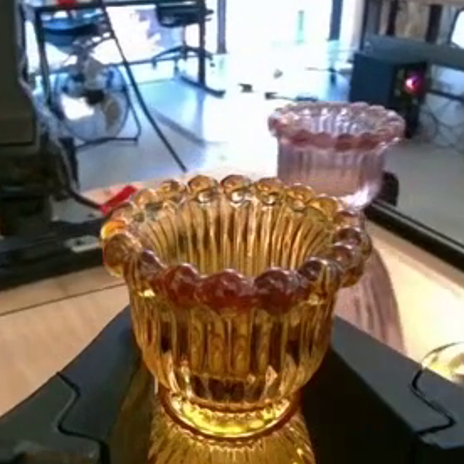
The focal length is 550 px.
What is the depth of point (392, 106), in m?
3.307
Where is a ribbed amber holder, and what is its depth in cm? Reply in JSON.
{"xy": [237, 253], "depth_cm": 9.6}
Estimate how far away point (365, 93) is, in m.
3.481
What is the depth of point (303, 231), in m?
0.089
